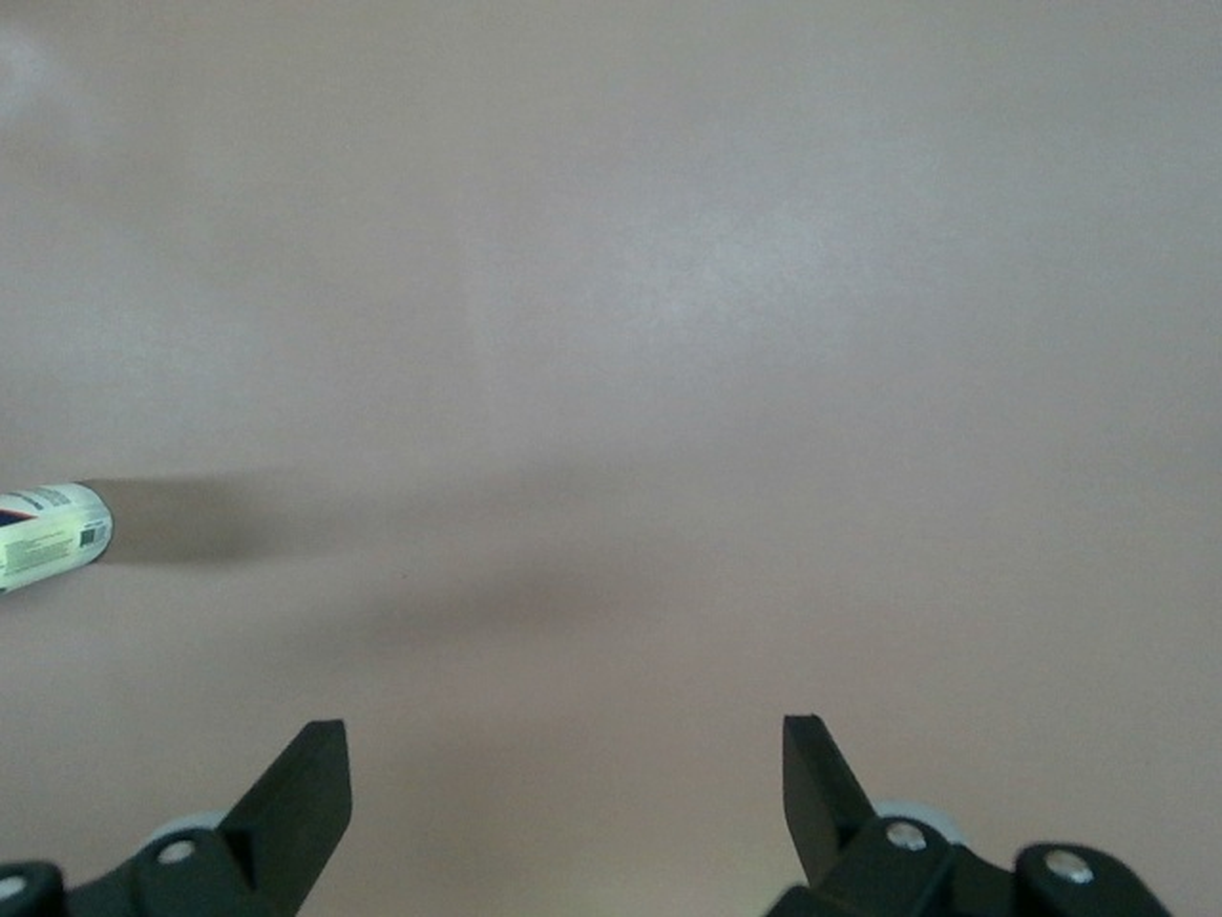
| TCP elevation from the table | 0.466 m |
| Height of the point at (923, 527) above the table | 0.000 m |
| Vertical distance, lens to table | 0.619 m |
